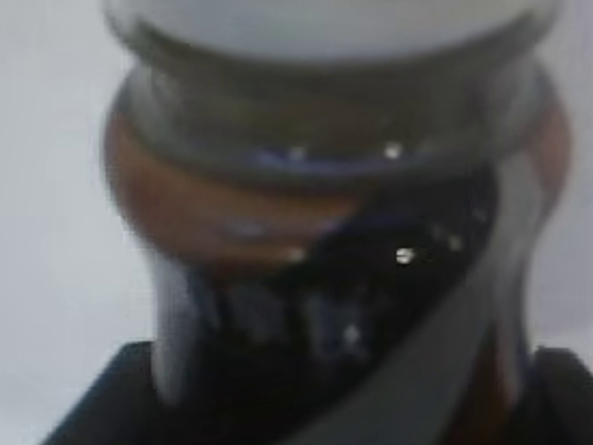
[request] Is the surface at x=72, y=441 nearer to the point the photo was taken from than the surface at x=550, y=29?
[reply] yep
[request] For this image, is the surface at x=104, y=156 less than 40cm away from the camera?
[reply] yep
[request] Distance of the surface at x=514, y=301 from the lens?
[reply] about 20.6cm
[request] What is the Euclidean distance between the surface at x=305, y=78 and the surface at x=72, y=441?
[reply] about 9.9cm
[request] From the camera, how far is the surface at x=501, y=76?
[reply] about 18.7cm
[request] Determine whether the surface at x=305, y=78 is positioned at a distance of less than 40cm from the camera.
[reply] yep
